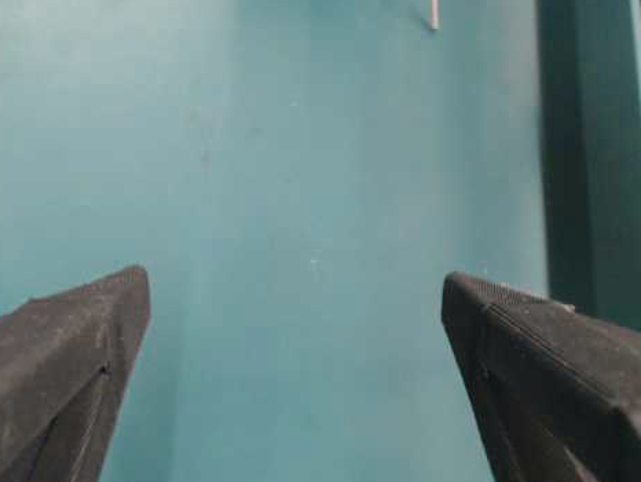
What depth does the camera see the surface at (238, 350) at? 23.5cm
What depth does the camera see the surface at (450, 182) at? 26.3cm
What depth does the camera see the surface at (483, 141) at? 27.0cm
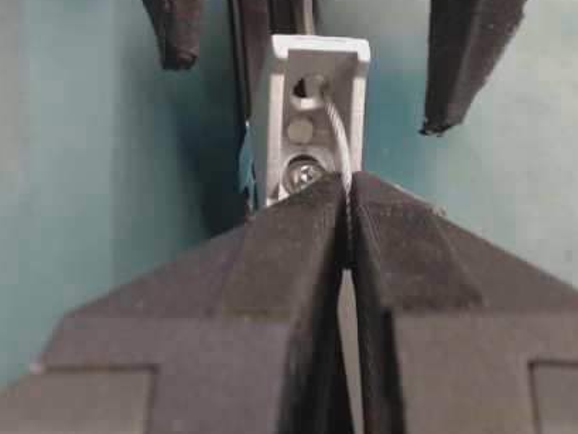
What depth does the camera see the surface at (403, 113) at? 24.7cm
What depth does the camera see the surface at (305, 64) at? 17.0cm
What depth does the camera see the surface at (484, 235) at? 22.9cm
